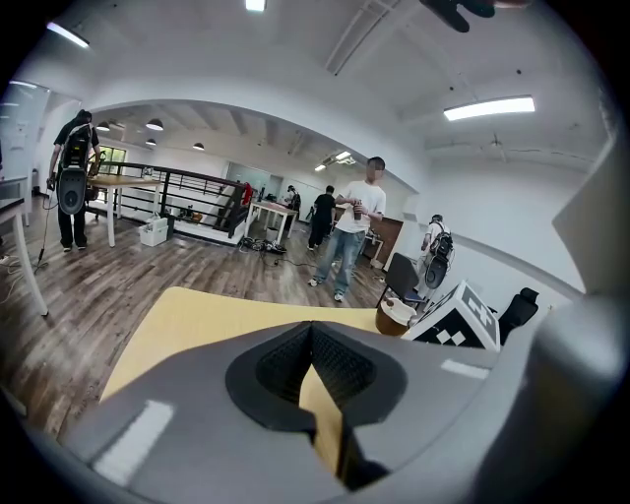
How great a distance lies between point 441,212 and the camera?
8.601ft

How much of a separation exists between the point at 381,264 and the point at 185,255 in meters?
4.536

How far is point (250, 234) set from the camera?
3.254 meters

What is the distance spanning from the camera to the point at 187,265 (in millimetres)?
1396

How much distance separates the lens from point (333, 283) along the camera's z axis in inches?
89.43

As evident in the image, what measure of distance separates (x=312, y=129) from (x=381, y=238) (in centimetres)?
363.4

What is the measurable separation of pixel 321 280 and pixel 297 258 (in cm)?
90.0

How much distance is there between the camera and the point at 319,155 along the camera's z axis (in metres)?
5.139

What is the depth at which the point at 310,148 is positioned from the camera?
4847mm

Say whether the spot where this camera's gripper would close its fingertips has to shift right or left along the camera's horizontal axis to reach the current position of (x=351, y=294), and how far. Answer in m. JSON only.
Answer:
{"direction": "right", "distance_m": 0.581}

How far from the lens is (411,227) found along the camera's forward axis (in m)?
3.366

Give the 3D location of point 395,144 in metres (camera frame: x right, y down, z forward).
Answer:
(1.731, -2.220, 2.481)

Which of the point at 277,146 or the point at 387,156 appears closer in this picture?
the point at 387,156

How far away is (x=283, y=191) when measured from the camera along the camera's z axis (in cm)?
524.7

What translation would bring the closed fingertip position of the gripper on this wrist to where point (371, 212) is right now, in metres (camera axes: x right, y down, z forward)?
(0.649, -0.476, 1.447)

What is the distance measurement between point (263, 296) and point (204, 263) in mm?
889

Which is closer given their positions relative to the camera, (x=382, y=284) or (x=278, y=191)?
(x=382, y=284)

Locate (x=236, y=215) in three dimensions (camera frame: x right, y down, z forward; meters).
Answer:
(-1.283, -0.598, 2.335)

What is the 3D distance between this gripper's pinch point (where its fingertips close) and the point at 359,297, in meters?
2.209

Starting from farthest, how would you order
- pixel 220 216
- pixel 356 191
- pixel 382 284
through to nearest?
pixel 382 284 > pixel 220 216 > pixel 356 191

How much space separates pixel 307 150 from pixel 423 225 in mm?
4645

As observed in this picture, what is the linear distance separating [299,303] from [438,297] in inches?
118.01

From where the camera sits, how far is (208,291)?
1.182m

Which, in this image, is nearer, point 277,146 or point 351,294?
point 351,294

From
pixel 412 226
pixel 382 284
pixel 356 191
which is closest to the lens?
pixel 356 191

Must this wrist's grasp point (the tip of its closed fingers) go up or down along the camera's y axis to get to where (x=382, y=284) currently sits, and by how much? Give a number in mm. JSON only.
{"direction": "down", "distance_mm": 684}

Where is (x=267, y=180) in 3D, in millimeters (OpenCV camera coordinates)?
(-1677, -2596, 5119)
